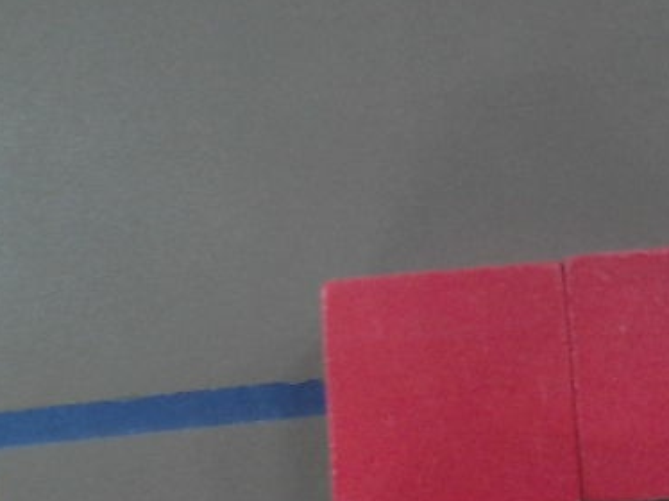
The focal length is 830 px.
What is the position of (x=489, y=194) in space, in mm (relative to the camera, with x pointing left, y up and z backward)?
(-41, 15, -220)

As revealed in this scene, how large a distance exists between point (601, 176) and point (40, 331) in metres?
0.158

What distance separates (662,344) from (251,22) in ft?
0.463

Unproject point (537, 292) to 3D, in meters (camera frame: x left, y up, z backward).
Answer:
(-0.042, -0.009, -0.168)

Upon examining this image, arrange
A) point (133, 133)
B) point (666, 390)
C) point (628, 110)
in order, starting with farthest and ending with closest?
point (133, 133) > point (628, 110) > point (666, 390)

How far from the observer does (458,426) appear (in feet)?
0.549

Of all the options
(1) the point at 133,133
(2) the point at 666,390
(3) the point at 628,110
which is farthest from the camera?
(1) the point at 133,133

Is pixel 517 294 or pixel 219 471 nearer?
pixel 517 294

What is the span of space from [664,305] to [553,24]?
93mm

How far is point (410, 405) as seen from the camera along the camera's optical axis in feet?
0.556

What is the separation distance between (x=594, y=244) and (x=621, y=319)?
5.2cm

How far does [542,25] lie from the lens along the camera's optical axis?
224 mm

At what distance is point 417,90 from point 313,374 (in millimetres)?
81

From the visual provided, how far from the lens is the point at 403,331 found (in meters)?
0.172

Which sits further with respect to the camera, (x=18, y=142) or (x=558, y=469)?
(x=18, y=142)

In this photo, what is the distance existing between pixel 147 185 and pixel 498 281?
110 millimetres

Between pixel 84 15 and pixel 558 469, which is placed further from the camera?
pixel 84 15

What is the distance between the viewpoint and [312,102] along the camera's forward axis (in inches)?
9.08

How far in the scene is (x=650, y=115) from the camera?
216mm

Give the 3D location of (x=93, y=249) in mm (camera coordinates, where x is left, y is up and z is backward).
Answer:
(66, 0, -235)

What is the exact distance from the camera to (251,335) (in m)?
0.225

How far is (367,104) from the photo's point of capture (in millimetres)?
228

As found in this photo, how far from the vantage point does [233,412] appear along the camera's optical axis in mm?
223
